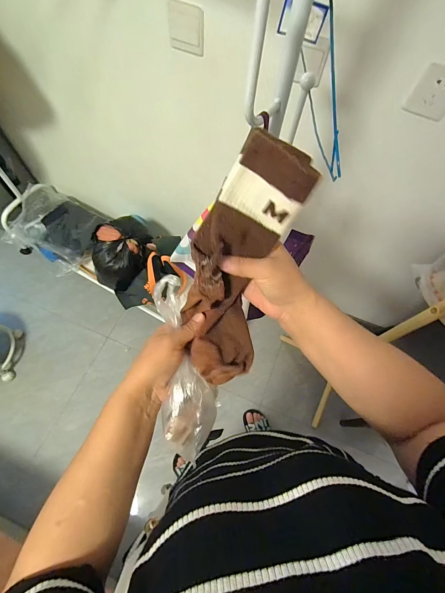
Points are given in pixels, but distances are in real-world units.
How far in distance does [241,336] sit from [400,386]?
0.586ft

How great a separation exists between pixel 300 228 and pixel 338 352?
84.8 centimetres

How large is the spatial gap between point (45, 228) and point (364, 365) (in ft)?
5.170

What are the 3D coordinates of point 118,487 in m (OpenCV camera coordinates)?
(-0.110, 0.201, 0.302)

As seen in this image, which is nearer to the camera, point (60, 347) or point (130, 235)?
point (130, 235)

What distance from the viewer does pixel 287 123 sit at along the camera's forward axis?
52.3 cm

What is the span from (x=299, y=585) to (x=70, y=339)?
152.9cm

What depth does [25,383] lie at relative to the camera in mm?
1375

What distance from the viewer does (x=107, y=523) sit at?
28.8 cm

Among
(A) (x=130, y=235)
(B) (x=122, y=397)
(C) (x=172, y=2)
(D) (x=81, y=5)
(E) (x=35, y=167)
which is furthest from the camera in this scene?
(E) (x=35, y=167)

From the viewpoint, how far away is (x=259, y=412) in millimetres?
1315

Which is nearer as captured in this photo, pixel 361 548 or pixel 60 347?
pixel 361 548

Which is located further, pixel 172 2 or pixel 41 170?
pixel 41 170

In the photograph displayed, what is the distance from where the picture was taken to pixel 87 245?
1.401m

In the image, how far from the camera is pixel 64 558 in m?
0.258

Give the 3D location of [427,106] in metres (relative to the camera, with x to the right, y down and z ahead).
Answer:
(0.454, -0.422, 0.638)

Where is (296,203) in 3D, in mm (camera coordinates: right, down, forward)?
(73, -93, 284)

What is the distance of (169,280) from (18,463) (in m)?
1.422

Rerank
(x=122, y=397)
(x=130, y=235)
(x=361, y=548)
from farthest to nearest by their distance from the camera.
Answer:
(x=130, y=235), (x=122, y=397), (x=361, y=548)

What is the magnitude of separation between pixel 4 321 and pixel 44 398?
1.440 feet

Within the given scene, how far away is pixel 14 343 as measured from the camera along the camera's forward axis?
1.370 meters

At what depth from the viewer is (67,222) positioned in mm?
1430

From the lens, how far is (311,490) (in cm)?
22.6
